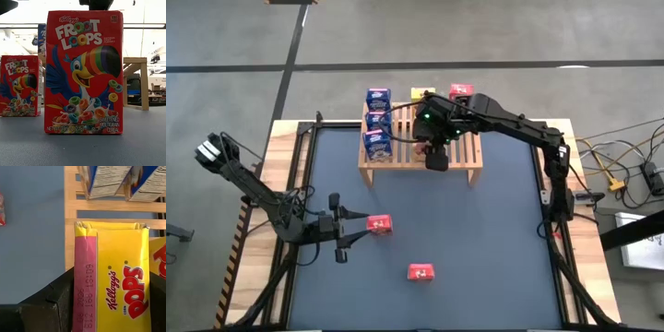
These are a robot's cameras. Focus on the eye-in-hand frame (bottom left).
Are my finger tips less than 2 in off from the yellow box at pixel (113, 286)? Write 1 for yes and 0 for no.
1
